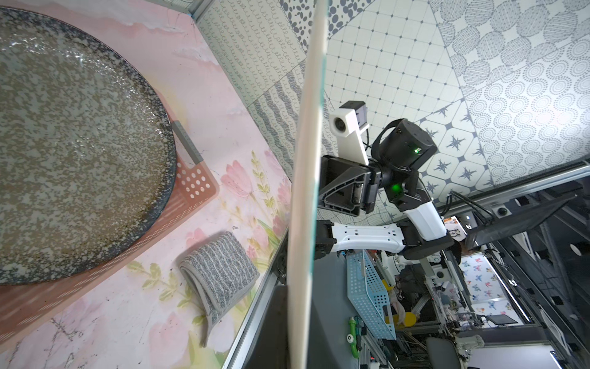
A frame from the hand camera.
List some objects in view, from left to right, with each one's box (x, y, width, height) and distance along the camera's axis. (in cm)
- gray folded cloth: [179, 232, 81, 114], 38.1 cm
- blue plastic basket: [347, 250, 49, 90], 74.1 cm

